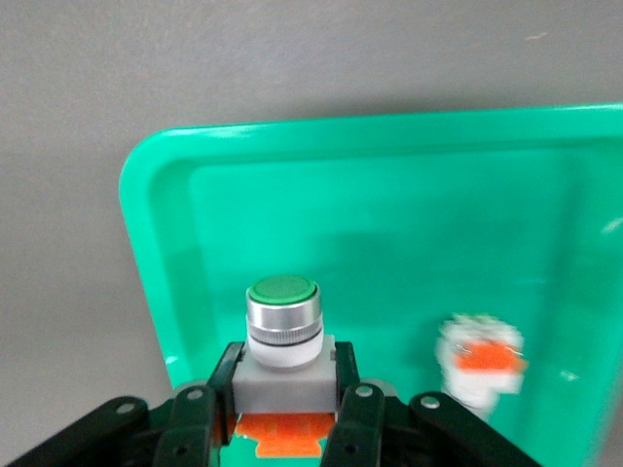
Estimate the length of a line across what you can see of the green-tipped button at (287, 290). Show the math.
Physical size ≈ 2.5 cm
Edge pixels: (249, 290), (315, 290)
Apparent size = 315 − 249 = 66 px
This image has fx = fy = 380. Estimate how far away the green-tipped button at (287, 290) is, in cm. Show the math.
Distance from the camera = focal length × physical size / apparent size = 380 × 2.5 / 66 = 14.4 cm
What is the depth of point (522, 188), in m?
0.204
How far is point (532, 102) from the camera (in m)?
0.187
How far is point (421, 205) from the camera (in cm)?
21.1
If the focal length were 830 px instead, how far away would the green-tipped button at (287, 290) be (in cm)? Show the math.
Distance from the camera = focal length × physical size / apparent size = 830 × 2.5 / 66 = 31.4 cm
